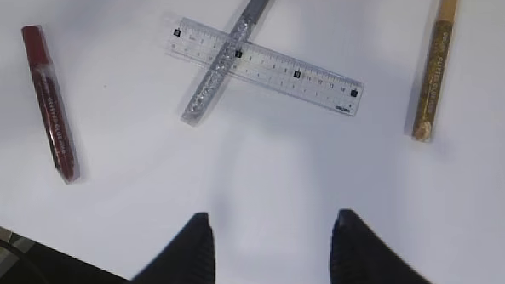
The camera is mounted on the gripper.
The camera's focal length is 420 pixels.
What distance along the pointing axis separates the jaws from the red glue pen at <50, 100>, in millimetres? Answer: Around 221 mm forward.
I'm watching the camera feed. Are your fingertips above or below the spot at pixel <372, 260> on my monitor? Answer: In the photo, the fingertips are above the spot at pixel <372, 260>.
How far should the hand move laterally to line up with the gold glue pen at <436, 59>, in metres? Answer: 0.138 m to the right, approximately.
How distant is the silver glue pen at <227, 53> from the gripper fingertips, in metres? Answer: About 0.243 m.
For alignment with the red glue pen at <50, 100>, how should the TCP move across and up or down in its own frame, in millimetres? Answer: It's 170 mm to the left and 40 mm down in the gripper's frame.
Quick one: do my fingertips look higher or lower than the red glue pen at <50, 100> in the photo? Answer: In the photo, the fingertips appear lower than the red glue pen at <50, 100>.
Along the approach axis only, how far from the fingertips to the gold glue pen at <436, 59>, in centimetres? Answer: Around 23.0 cm forward.
